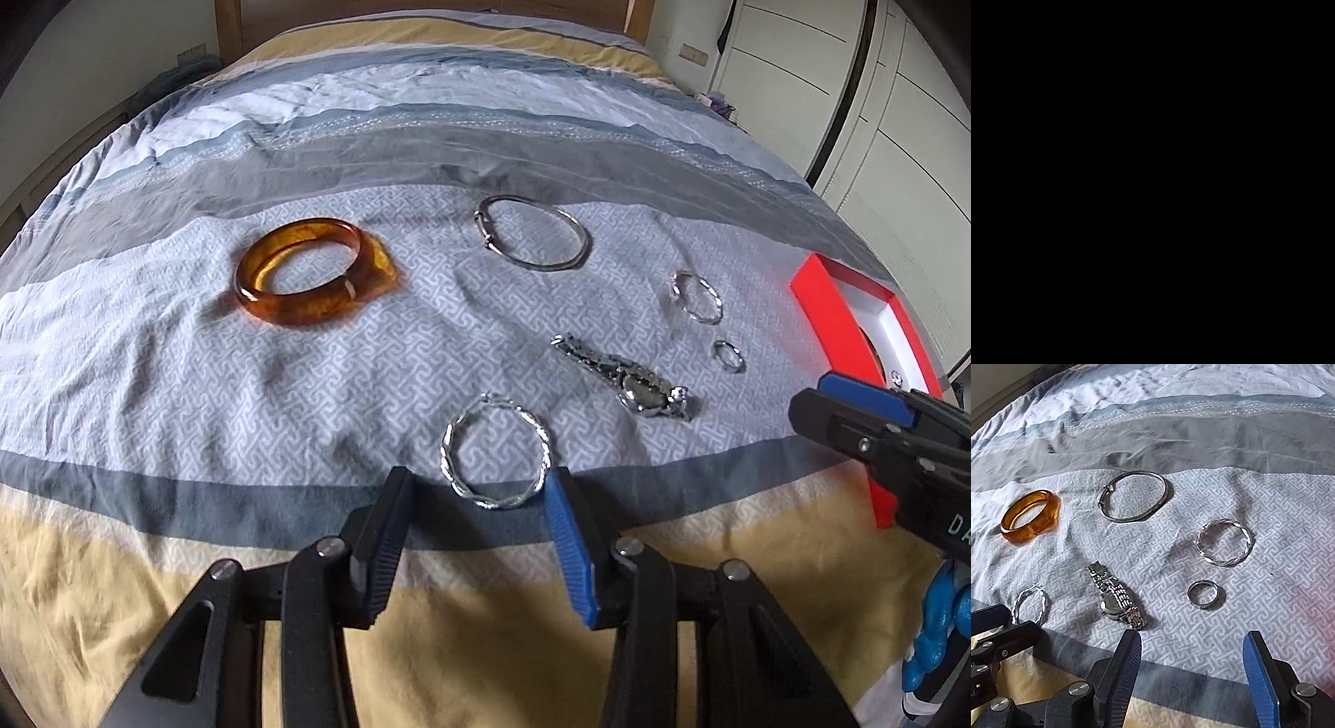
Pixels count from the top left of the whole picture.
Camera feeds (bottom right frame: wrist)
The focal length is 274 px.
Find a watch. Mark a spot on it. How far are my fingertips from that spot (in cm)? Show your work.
Where the fingertips would meet: pixel (1194, 642), depth ≈ 12.9 cm
Watch: pixel (1116, 601), depth ≈ 18.5 cm
Forward = object depth - fingertip depth = 18.5 - 12.9 = 5.6 cm
Right of the fingertips ≈ -5.3 cm
Down from the fingertips ≈ -1.2 cm
Total distance = sqrt(forward^2 + right^2 + down^2) = sqrt(5.6^2 + (-5.3)^2 + (-1.2)^2) = 7.8 cm
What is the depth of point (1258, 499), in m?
0.216
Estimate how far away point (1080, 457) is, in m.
0.320
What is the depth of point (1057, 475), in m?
0.301
